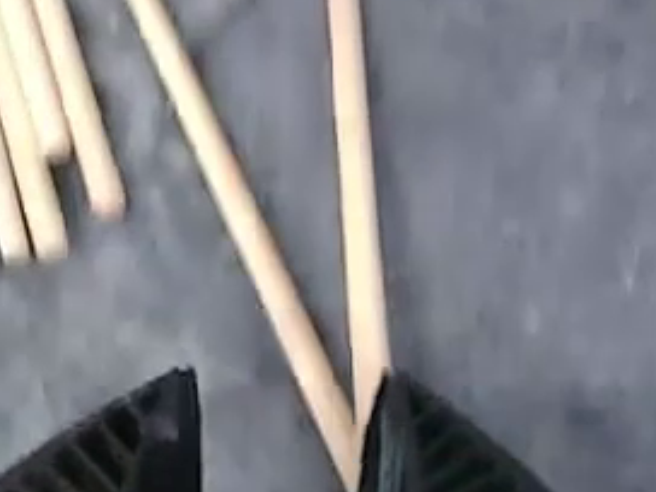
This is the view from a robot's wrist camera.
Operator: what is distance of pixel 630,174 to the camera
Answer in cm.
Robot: 19.0 cm.
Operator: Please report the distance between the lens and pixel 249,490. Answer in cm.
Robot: 16.8 cm.
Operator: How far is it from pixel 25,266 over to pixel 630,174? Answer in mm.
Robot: 105 mm.
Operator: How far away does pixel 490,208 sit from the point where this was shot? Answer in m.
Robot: 0.188 m.
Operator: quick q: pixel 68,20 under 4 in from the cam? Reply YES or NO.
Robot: NO.
